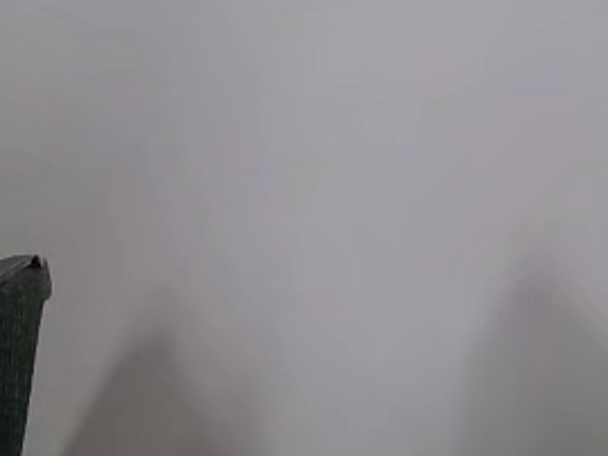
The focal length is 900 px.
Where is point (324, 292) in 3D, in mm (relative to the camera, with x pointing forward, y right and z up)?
(136, 3, -10)

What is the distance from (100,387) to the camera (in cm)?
12.2

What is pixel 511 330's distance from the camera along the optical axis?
0.13 metres

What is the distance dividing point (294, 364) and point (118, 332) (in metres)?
0.03

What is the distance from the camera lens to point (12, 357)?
88mm

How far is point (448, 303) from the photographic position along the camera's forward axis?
0.440 feet

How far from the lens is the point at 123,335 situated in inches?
5.07

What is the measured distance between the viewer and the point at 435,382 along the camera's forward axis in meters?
0.12

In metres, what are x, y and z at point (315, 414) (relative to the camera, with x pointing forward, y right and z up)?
(0.120, 0.001, -0.025)

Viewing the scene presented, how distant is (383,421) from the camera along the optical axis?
119 millimetres

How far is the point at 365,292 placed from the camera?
13.6 centimetres

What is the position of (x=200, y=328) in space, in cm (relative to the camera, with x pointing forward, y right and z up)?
(13.0, -1.5, -1.5)

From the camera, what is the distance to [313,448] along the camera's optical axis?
0.12 m
